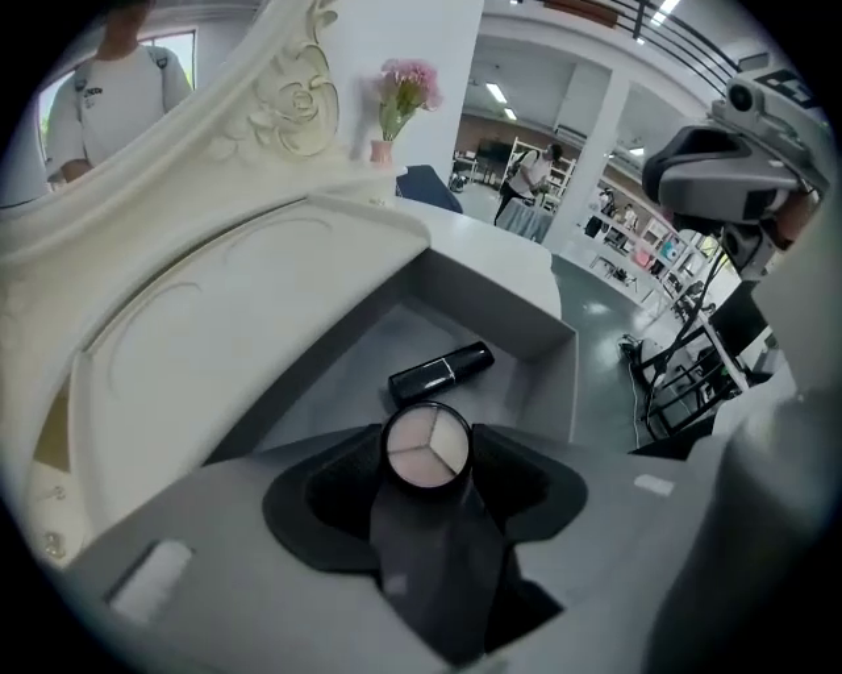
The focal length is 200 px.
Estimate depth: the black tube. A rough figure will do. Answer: Approx. 131 mm
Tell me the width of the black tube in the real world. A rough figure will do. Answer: Approx. 21 mm
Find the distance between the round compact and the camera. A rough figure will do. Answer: Approx. 94 mm
